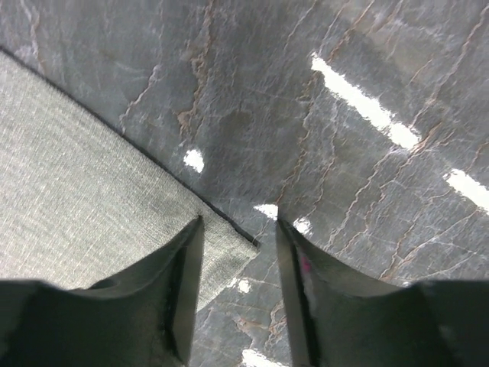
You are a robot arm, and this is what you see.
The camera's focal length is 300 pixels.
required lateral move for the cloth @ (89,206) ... left
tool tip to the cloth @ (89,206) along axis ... 12 mm
